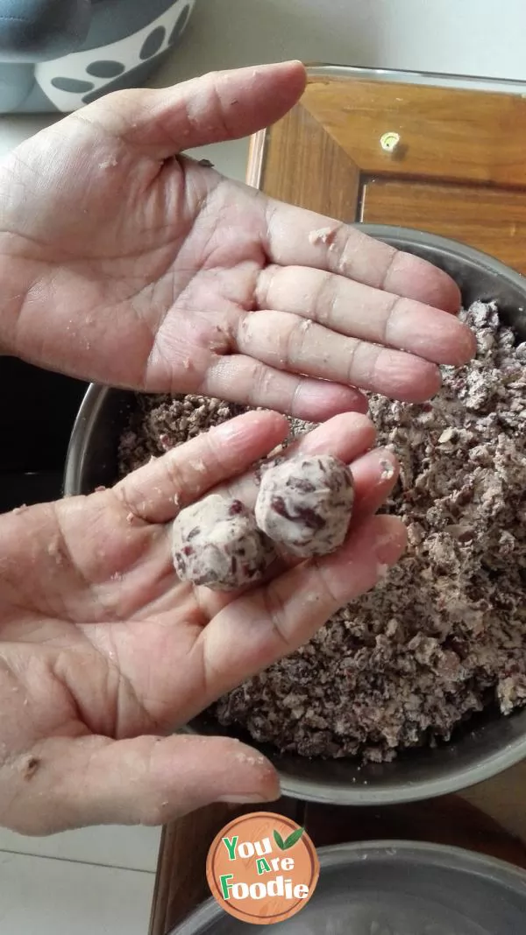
The camera is separated from the speckled dough ball near (219, 544) by 311 millimetres.
The breadth of the speckled dough ball near (219, 544) is about 29 millimetres.
